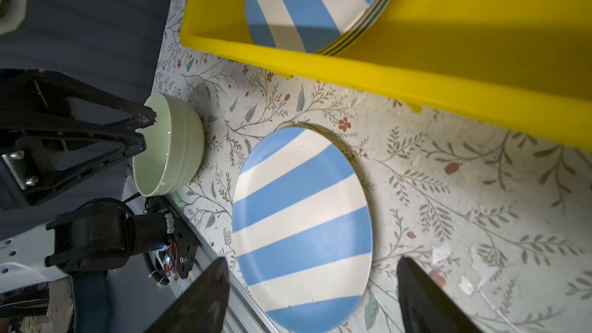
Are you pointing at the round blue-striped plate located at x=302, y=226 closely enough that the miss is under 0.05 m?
No
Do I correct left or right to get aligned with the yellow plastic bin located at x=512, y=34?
Should be right.
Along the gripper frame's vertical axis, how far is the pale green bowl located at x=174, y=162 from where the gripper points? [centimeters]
Shift 9 cm down.
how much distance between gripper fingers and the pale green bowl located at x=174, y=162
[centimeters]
31 cm in a straight line.
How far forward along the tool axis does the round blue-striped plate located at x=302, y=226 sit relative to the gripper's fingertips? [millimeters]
Something like 124 mm.
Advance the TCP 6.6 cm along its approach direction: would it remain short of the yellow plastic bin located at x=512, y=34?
Yes
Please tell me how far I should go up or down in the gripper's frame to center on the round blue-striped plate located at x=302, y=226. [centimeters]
You'd move 11 cm down.
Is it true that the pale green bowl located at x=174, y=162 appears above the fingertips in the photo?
Yes.
